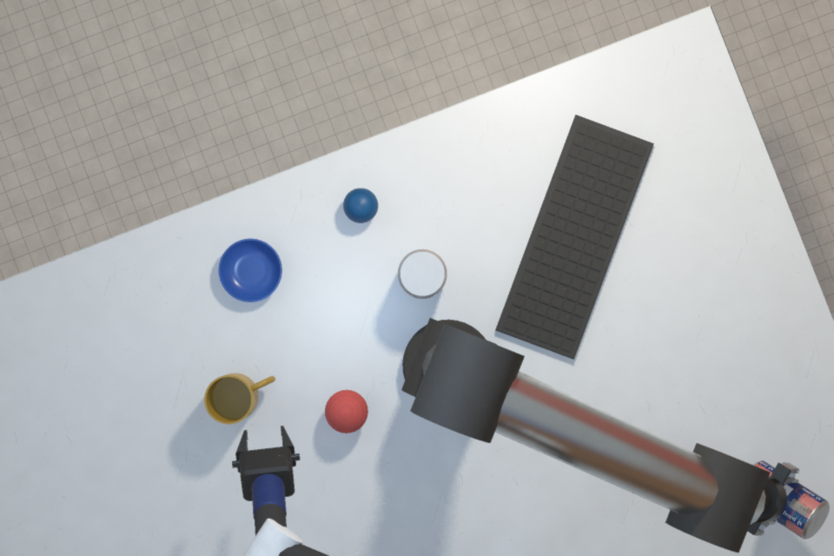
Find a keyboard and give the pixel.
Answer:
[574, 236]

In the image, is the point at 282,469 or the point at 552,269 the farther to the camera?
the point at 552,269

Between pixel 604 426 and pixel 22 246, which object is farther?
pixel 22 246

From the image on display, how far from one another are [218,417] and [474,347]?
2.114 feet

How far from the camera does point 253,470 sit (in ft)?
7.62

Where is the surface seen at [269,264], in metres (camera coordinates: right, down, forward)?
(-0.229, -0.021, 2.597)

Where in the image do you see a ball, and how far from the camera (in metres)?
(360, 205), 2.549 metres

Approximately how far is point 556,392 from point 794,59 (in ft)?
5.50

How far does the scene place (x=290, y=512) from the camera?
2.60m

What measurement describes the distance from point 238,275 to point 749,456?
2.763 feet

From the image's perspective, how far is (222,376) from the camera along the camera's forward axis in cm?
251.5

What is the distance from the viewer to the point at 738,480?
221.6cm

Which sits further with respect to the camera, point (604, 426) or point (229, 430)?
point (229, 430)

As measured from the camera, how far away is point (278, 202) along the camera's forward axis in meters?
2.60

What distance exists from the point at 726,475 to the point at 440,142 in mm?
718

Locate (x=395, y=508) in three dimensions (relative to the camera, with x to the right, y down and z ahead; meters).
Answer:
(-0.033, 0.358, 2.595)

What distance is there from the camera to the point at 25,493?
102.21 inches

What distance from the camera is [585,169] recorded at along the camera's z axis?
8.499 feet

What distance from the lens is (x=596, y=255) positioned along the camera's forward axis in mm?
2585
